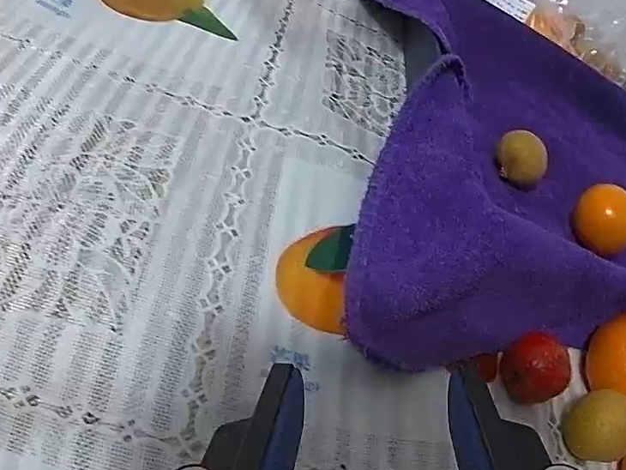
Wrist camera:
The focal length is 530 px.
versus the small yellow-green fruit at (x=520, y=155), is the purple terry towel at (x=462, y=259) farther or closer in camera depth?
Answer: Closer
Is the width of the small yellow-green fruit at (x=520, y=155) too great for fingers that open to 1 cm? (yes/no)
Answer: Yes
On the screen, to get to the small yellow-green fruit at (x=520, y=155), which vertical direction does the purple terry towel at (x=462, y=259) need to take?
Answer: Up
